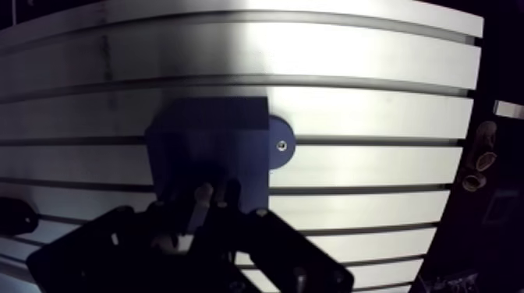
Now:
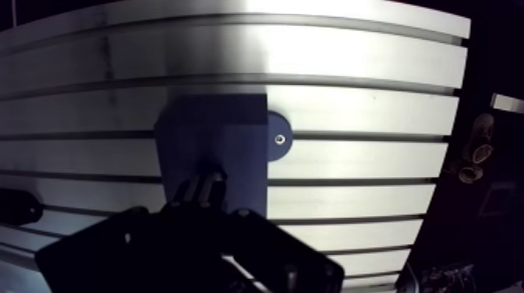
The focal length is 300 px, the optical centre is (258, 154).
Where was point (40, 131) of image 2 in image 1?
[35, 136]
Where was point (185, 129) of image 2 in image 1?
[188, 131]
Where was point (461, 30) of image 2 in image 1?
[474, 29]
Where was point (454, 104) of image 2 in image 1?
[468, 105]
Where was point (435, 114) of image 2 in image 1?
[449, 116]
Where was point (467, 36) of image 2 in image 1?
[480, 35]
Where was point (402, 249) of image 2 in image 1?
[414, 259]
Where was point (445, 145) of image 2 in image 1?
[460, 149]
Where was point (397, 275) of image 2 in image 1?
[409, 286]
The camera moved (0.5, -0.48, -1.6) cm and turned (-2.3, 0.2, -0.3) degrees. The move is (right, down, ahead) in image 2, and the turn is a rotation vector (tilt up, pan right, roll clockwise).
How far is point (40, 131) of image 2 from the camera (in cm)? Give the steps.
In image 1: (35, 136)
Lens distortion: too large to triangulate
Depth by eye ≈ 26.1 cm
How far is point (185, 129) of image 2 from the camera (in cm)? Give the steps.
In image 1: (188, 131)
Lens distortion: small
Without the rotation = (188, 131) rotated by (2.3, -0.2, 0.3) degrees = (187, 118)
Parallax in y = 118 − 129 = -11 px
Pixels from centre = 118 − 154 = -36 px
Depth = (focal length × move down − pixels from centre × move ahead) ÷ parallax = (300 × (-0.48) − (-36) × (-1.6)) ÷ (-11) = (-144 − 57.6) ÷ (-11) = -201.6 ÷ (-11) = 18.3 cm
